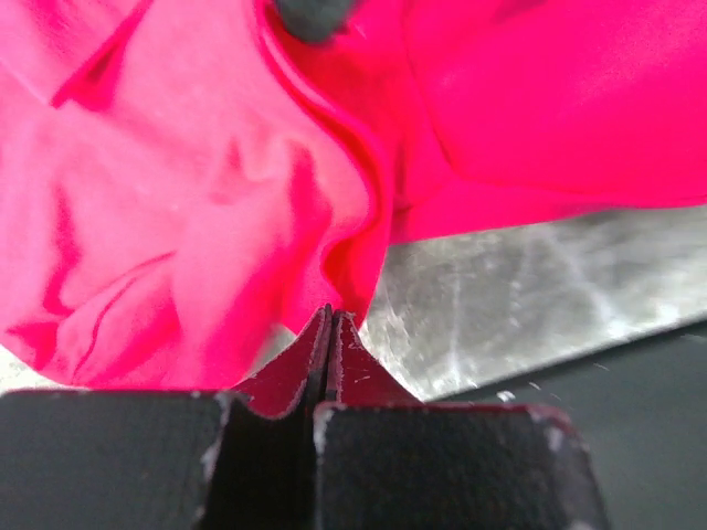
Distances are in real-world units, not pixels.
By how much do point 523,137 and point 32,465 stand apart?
17.0 cm

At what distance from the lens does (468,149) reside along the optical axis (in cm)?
16.6

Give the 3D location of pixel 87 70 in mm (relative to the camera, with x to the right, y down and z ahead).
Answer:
(-107, -80, 173)

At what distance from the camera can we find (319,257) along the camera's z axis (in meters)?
0.168

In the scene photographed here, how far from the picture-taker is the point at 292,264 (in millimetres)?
171

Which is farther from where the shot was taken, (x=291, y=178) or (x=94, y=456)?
(x=291, y=178)

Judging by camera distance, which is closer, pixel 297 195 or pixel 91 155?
pixel 297 195

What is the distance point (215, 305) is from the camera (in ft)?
0.583

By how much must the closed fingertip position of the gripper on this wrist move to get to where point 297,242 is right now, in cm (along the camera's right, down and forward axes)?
(-1.5, -2.7, 1.7)

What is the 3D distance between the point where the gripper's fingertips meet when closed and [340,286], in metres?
0.024

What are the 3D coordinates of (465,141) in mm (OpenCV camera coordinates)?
(44, -48, 165)

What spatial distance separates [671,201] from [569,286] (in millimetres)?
47

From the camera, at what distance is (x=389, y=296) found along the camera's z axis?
19.2 cm

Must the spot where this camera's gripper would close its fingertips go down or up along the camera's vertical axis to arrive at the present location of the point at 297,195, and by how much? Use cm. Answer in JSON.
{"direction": "up", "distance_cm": 4.4}

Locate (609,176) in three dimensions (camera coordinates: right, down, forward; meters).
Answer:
(0.097, -0.035, 0.162)

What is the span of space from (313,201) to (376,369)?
0.088 meters

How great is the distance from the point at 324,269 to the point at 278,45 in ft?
0.273

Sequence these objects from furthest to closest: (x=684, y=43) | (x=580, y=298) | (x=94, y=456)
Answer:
(x=580, y=298)
(x=684, y=43)
(x=94, y=456)

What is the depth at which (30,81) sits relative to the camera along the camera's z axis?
0.546ft

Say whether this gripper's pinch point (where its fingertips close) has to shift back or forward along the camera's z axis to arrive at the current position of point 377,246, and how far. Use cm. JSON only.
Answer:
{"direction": "forward", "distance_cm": 1.8}

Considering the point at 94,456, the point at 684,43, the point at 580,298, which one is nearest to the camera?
the point at 94,456

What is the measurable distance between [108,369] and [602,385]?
22.8 centimetres

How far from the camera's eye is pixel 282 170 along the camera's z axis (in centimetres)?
16.1

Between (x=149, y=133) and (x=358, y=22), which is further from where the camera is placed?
(x=149, y=133)

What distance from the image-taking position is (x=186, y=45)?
174mm

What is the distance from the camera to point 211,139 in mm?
181

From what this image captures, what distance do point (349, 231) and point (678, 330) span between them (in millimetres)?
142
